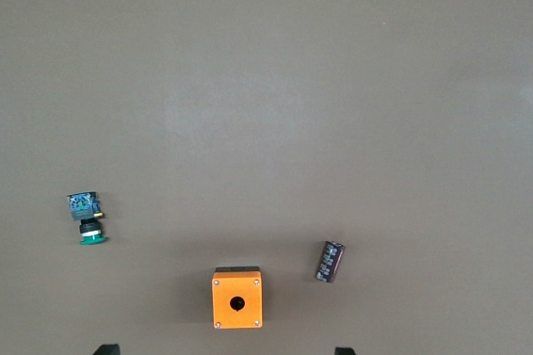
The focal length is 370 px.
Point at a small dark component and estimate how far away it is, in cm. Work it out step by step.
Position in the image: (331, 261)
Endpoints: (323, 280), (336, 242)
Size in the image = √((336 − 323)² + (280 − 242)²) = 40 px
Real size ≈ 6.4 cm
Depth = focal length × real size ÷ size in the image = 370 × 6.4 ÷ 40 = 59.2 cm
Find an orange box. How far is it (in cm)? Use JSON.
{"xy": [236, 299], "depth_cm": 54.4}
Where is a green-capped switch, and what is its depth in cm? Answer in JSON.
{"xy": [88, 218], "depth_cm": 54.4}
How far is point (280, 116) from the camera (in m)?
0.552
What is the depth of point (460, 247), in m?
0.593
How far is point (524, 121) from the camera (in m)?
0.561
